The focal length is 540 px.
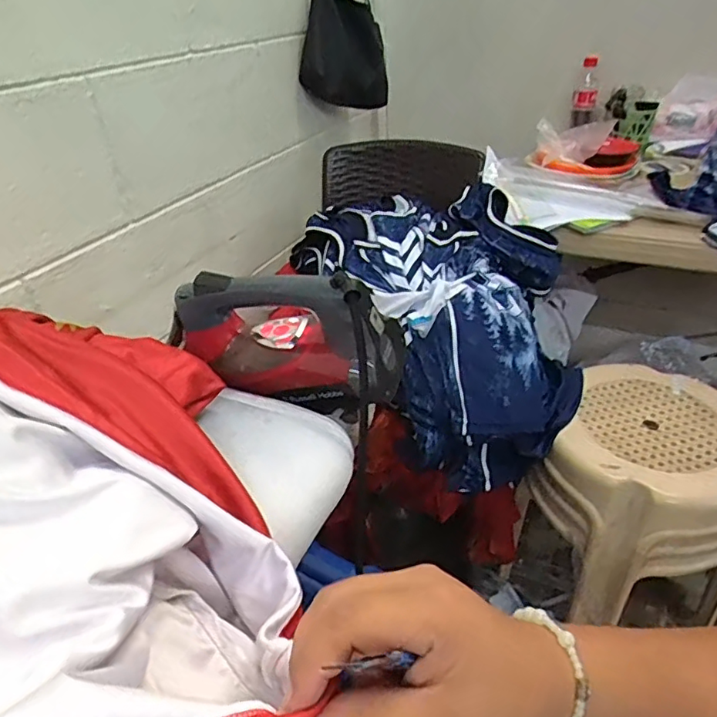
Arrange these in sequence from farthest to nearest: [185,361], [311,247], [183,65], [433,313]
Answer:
[311,247] > [183,65] > [433,313] > [185,361]

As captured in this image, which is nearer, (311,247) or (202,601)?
(202,601)

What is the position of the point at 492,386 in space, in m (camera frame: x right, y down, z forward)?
(0.193, 0.041, 0.783)

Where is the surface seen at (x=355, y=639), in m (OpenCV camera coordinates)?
(-0.001, 0.113, 0.220)

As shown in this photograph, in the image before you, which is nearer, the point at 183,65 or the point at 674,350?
the point at 183,65

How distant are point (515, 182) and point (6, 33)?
31.28 inches

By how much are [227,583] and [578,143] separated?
1.086 meters

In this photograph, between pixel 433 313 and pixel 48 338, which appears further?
pixel 433 313

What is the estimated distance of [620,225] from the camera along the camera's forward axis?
908 mm

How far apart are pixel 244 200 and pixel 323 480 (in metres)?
0.752

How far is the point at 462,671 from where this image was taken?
0.226 metres

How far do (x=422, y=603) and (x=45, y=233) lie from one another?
0.696m

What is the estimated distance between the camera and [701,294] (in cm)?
134.1

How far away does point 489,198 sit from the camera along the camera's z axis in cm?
89.4

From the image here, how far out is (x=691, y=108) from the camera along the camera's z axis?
1.143 m

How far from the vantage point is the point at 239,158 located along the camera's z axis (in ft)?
3.363

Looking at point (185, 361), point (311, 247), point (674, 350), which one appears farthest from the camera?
point (674, 350)

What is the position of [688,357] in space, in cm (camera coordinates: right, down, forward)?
(83.9, -0.3, 138.5)

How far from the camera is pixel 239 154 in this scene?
1.025 m

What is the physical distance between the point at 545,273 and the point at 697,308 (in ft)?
2.588

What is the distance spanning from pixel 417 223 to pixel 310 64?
50.3cm

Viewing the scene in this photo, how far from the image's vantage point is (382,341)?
1.838 feet

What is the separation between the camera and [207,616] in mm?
344
